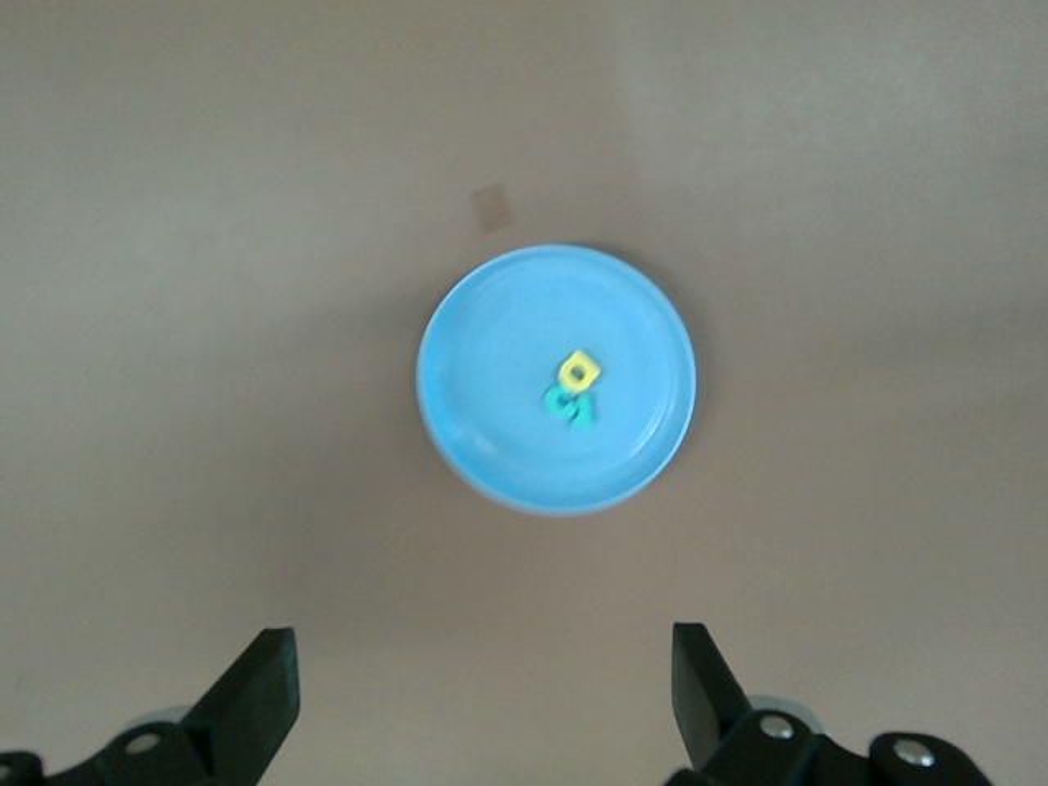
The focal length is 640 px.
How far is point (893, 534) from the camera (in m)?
0.479
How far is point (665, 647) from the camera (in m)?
0.534
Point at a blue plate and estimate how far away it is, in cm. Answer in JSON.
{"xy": [541, 446], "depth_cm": 48.5}
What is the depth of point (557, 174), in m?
0.431
